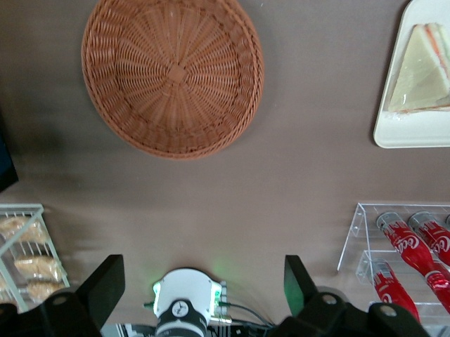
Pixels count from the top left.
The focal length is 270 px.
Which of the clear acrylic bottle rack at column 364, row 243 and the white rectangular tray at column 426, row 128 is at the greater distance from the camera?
The clear acrylic bottle rack sits farther back.
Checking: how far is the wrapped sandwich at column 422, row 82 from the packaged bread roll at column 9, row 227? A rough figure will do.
89 cm
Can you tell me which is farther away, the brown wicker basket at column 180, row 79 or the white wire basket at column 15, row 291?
The white wire basket, it's more distant.
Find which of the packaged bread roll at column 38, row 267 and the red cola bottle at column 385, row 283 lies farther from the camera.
The more distant is the packaged bread roll.
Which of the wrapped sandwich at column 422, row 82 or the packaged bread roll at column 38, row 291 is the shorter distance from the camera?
The wrapped sandwich, it seems.
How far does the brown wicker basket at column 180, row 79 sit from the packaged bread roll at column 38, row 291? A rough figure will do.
Best guess: 67 cm.
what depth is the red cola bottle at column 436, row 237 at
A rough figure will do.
The depth is 57 cm.
